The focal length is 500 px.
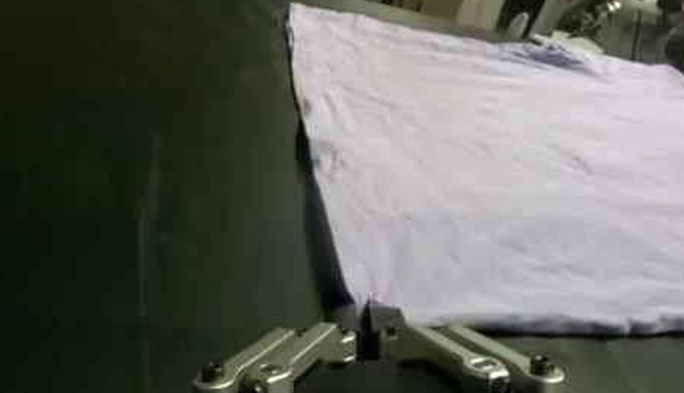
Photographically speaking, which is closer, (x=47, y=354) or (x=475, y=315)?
(x=47, y=354)

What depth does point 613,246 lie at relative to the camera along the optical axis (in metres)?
0.311

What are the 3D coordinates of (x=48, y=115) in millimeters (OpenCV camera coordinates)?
(-176, -49, 296)

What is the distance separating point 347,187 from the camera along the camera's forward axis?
0.301 meters

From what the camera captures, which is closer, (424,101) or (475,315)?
(475,315)

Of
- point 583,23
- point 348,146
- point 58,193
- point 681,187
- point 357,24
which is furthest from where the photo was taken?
point 583,23

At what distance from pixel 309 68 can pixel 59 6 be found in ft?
0.709

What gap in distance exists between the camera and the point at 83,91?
32.4cm

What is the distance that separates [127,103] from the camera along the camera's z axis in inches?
12.80

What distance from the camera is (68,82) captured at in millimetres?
328

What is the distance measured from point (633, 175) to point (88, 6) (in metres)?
0.481

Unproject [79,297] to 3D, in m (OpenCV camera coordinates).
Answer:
(-0.110, 0.042, 0.205)

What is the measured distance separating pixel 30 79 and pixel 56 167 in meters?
0.099

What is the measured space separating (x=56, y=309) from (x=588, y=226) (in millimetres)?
305

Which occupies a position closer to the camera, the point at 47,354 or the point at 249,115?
the point at 47,354

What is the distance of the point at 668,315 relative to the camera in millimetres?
267

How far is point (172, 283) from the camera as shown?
0.725ft

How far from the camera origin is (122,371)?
185 mm

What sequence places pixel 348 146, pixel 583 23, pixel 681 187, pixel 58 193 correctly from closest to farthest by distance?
pixel 58 193
pixel 348 146
pixel 681 187
pixel 583 23

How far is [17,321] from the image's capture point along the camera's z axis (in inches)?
7.50

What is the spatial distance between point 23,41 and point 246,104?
0.169 m

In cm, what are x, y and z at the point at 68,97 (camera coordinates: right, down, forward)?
(-17.5, -6.3, 31.4)

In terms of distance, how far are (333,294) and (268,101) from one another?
0.181 meters
